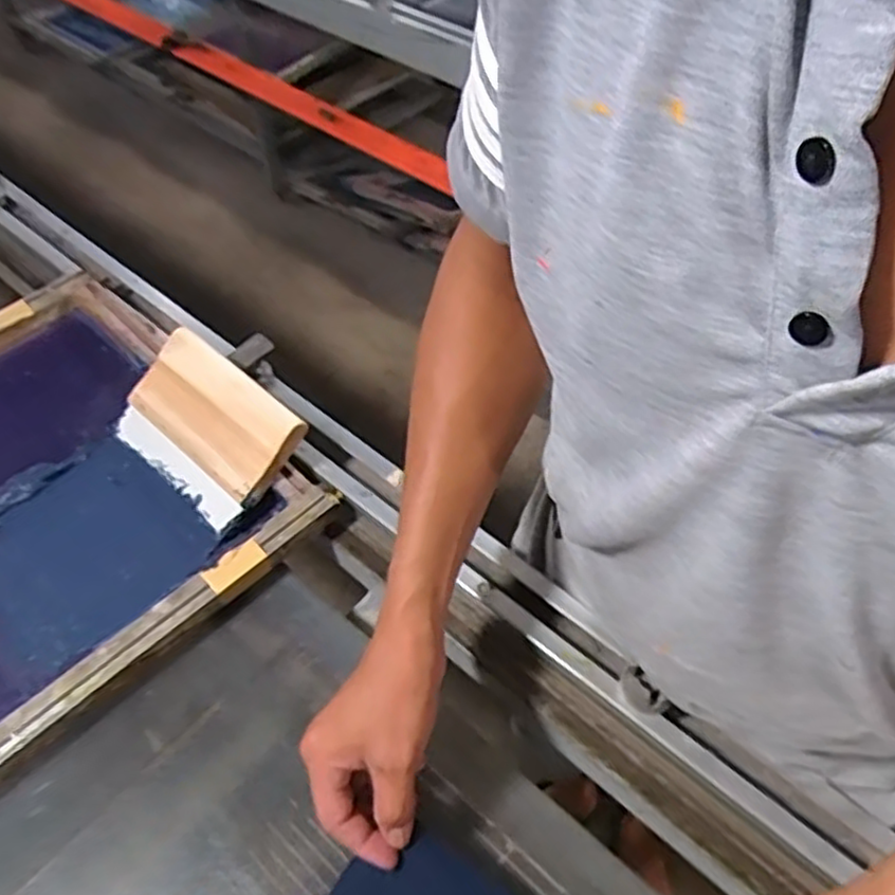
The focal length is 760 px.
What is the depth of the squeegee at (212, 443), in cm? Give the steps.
Endpoints: (141, 376), (271, 485)
True size ≈ 14.9 cm
Size in the image = sqrt((271 - 141)^2 + (485 - 376)^2) = 170 px
Depth = focal length * true size / size in the image = 760 * 14.9 / 170 = 66.6 cm
